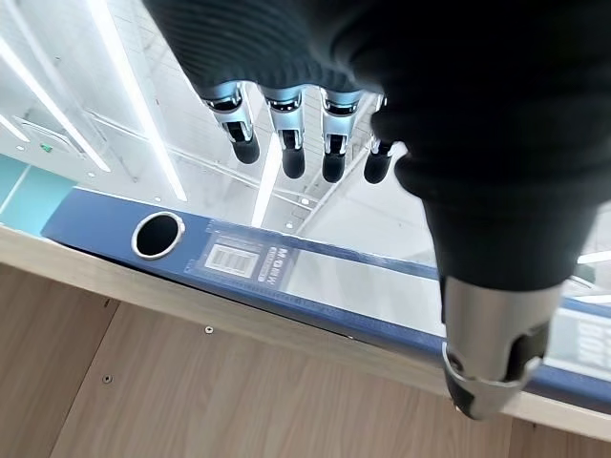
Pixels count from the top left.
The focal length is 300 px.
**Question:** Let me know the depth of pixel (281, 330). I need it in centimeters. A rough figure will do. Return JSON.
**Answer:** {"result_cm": 19}

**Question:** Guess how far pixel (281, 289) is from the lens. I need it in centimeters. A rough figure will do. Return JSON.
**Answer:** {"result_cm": 16}

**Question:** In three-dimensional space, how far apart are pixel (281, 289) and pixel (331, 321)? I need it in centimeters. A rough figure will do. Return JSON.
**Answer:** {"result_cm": 3}

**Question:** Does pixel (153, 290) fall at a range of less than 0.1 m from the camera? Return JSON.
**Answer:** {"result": false}

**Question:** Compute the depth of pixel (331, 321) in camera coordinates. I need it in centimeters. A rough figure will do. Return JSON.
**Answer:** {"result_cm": 15}

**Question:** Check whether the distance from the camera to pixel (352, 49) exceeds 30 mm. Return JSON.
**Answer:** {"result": true}

